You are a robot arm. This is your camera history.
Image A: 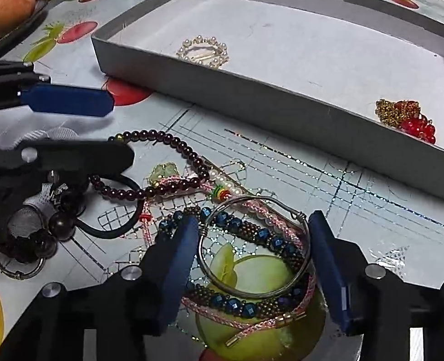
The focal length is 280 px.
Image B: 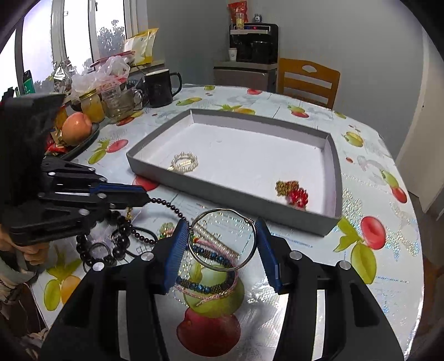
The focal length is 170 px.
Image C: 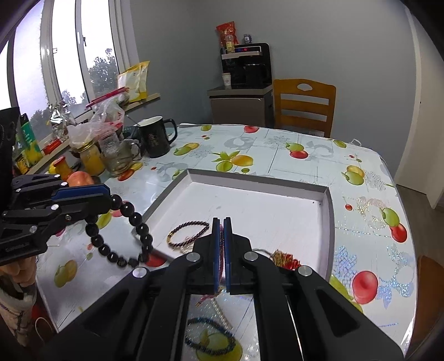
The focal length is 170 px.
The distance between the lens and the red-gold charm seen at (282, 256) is 21.5 cm.
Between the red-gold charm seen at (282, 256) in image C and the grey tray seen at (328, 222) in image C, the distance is 9.0 cm.
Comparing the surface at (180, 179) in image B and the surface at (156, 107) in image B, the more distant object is the surface at (156, 107) in image B.
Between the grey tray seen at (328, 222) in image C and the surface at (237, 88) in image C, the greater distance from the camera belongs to the surface at (237, 88) in image C.
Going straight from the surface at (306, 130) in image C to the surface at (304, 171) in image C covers 85.2 cm.
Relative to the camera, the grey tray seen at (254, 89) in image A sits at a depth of 14.0 cm.
